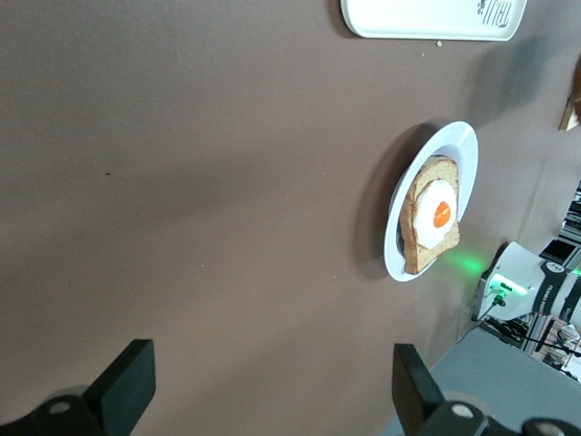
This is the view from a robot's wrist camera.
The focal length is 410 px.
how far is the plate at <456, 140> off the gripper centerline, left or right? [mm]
209 mm right.
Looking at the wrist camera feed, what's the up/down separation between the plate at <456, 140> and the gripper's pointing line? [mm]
123 mm up.
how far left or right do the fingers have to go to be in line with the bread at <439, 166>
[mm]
187 mm right.
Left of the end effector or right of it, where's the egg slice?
Right.
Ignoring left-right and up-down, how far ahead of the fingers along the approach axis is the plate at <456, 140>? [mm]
365 mm.
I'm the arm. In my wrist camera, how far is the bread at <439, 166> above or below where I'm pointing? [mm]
89 mm up.
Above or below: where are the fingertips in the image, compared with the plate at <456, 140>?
Below.
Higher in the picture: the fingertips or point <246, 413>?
The fingertips.
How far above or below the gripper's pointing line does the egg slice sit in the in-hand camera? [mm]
24 mm up.
